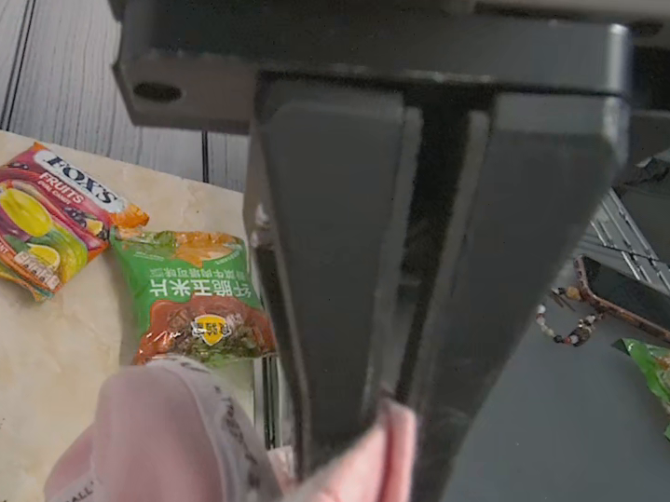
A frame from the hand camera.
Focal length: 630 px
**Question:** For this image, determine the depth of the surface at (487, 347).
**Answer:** About 4.0 inches.

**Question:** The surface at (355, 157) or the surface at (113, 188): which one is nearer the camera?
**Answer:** The surface at (355, 157).

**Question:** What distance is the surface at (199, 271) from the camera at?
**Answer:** About 20.1 inches.

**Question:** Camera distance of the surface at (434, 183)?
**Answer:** About 4.0 inches.

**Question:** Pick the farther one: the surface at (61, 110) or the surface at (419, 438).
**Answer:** The surface at (61, 110).

